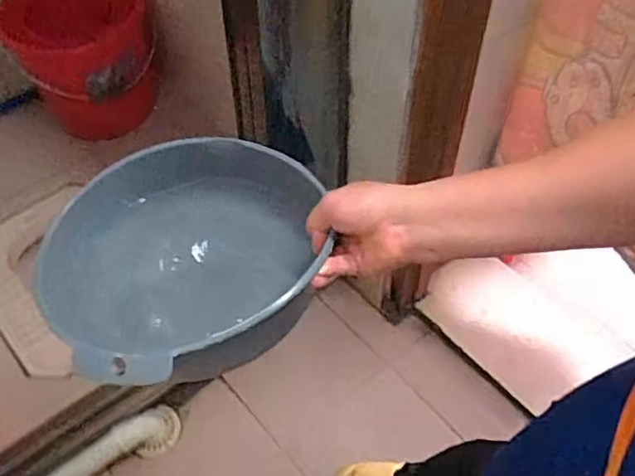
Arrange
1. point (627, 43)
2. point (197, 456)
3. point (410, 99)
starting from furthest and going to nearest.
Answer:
point (197, 456), point (410, 99), point (627, 43)

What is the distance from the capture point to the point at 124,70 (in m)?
1.866

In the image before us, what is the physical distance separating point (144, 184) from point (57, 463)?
3.299 ft

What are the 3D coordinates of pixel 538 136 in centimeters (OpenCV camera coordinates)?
(47.7, -21.9, 132.3)

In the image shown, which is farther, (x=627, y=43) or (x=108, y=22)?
(x=108, y=22)

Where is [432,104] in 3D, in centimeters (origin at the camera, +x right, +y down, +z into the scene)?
(23.7, -27.4, 126.2)

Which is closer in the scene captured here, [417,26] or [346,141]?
[417,26]

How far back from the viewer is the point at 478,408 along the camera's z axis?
147.0 centimetres

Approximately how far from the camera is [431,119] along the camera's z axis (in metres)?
1.283

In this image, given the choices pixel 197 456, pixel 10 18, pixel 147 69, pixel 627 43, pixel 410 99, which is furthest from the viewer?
pixel 147 69

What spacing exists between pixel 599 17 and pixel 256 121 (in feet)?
2.055

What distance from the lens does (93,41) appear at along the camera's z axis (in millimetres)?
1774

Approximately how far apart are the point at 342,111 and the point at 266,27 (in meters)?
0.252

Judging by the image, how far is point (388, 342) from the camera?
1535mm

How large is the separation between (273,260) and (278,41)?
60.5cm

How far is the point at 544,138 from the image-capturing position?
133.0cm

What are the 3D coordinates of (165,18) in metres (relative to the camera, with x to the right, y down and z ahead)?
(-0.448, -0.646, 1.805)

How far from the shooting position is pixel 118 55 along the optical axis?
6.012 feet

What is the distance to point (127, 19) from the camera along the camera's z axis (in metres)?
1.770

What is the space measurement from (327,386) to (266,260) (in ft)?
3.170

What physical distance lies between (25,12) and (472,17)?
3.989ft

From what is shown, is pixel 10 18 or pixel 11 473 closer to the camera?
pixel 11 473

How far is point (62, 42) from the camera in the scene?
5.725 feet
